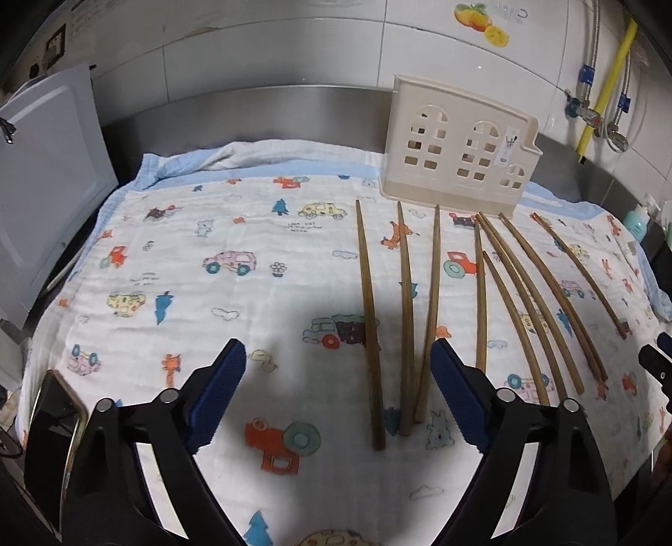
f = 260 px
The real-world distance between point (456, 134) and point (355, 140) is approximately 6.4 inches.
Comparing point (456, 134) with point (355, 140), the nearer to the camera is point (456, 134).
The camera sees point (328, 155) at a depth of 13.1 inches.
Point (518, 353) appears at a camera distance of 6.6 inches.
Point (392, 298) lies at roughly 7.8 inches from the camera.
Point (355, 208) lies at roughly 10.8 inches from the camera.
